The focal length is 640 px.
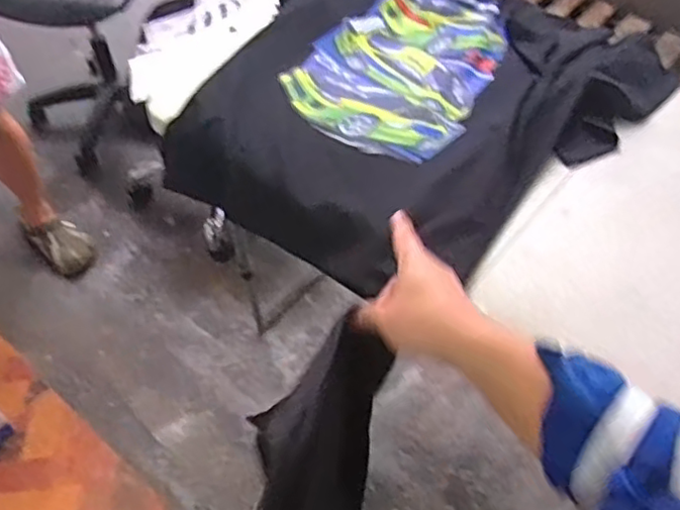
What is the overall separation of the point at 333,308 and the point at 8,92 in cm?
94.7

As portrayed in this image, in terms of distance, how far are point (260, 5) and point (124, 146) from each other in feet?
2.341

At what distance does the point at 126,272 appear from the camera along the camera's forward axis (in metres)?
1.873

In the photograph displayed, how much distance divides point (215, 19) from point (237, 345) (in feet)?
2.893

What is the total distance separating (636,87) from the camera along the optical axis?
3.372ft

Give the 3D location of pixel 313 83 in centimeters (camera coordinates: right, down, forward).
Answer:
(-4.3, -28.4, 105.8)

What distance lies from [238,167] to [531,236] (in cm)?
42.2

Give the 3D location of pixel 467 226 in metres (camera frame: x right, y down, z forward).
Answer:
(0.172, -0.038, 0.860)

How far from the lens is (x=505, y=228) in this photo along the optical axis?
87.6 centimetres

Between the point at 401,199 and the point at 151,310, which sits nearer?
the point at 401,199

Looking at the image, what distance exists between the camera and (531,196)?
922mm

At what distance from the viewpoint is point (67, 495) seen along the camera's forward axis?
1477 mm

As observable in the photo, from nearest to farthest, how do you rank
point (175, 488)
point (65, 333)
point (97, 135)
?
point (175, 488) → point (65, 333) → point (97, 135)

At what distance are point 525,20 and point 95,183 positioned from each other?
154.3 centimetres

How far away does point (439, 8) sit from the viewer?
1.174 meters

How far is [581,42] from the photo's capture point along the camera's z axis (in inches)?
40.58

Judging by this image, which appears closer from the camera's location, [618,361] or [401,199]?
[618,361]

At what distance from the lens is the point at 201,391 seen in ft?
5.310

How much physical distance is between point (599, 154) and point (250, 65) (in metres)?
0.572

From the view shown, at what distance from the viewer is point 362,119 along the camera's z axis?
1.005 meters

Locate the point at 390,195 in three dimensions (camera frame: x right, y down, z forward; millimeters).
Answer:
(70, -83, 883)

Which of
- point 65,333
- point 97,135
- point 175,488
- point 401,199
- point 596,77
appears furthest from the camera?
point 97,135

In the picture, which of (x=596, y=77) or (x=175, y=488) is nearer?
(x=596, y=77)
